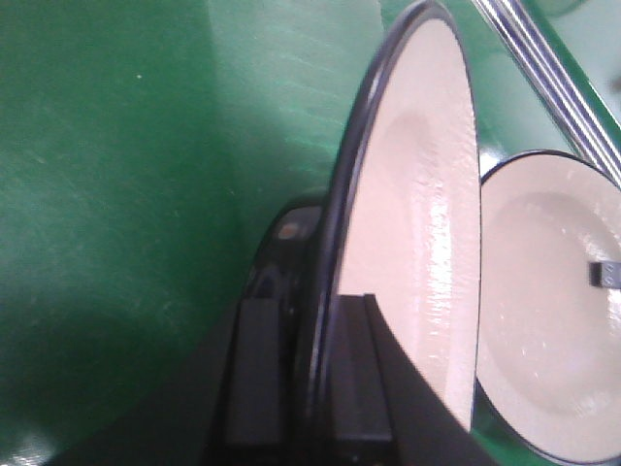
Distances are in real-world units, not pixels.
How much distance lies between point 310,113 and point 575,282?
0.26 metres

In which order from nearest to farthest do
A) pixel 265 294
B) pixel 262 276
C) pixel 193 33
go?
pixel 265 294 → pixel 262 276 → pixel 193 33

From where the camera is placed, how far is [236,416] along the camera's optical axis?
74 mm

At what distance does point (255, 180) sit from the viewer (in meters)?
0.30

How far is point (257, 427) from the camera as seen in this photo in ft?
0.24

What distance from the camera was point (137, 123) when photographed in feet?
0.90

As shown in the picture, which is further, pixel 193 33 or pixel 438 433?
pixel 193 33

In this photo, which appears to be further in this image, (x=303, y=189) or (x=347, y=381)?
(x=303, y=189)

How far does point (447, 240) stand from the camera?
0.23 metres

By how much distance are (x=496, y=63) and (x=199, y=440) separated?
0.55 m

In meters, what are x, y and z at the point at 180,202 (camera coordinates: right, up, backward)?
(-0.067, 0.006, -0.274)

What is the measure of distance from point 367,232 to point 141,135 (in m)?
0.15

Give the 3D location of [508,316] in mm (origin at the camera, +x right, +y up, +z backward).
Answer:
(153, -76, -351)

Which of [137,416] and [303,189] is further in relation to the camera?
[303,189]

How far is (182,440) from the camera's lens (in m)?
0.06

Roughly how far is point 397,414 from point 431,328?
0.567ft

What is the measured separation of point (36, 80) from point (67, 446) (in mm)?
179

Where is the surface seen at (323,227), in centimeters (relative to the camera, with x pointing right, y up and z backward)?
(0.5, -0.3, -9.6)

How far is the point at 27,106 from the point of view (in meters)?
0.25

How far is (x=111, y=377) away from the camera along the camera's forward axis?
0.23m

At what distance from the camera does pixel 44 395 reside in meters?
0.21

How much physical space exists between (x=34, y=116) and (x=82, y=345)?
4.62 inches

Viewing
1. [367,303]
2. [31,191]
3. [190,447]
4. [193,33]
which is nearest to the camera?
[190,447]
